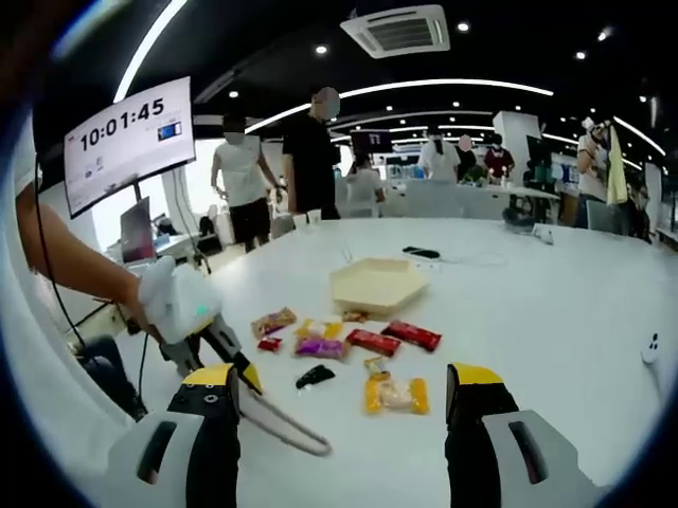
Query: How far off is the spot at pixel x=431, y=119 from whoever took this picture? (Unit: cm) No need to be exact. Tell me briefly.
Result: The camera sees the spot at pixel x=431, y=119 at a depth of 488 cm.
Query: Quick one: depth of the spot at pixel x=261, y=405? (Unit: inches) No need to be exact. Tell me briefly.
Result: Along the camera's viewing axis, the spot at pixel x=261, y=405 is 9 in out.
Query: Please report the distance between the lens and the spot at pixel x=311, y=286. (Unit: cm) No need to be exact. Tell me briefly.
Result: The spot at pixel x=311, y=286 sits 54 cm from the camera.
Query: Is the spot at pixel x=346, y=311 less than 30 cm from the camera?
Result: No.
